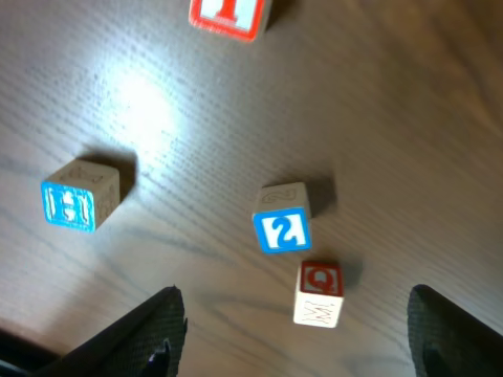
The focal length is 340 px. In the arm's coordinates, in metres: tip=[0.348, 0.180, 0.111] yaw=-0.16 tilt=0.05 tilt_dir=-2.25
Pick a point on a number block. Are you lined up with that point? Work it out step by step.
Number block: pixel (320, 286)
Where the gripper would land: (298, 152)
Error right in the picture ≈ 0.015 m
Error up in the picture ≈ -0.088 m
Picture right, in the arm's axes = (cos(yaw), sin(yaw)) = (cos(-0.16), sin(-0.16)) = (0.987, -0.159)
Picture up, in the arm's axes = (-sin(yaw), cos(yaw)) = (0.159, 0.987)
Move = error right * picture right + error up * picture up = 0.015 * (0.987, -0.159) + (-0.088) * (0.159, 0.987) = (0.001, -0.089) m
New position = tip + move = (0.348, 0.180) + (0.001, -0.089) = (0.349, 0.091) m
Length of the move = sqrt(0.001^2 + (-0.089)^2) = 0.089 m
Lined up (within 0.02 m)? 0.089 >= 0.02, so no
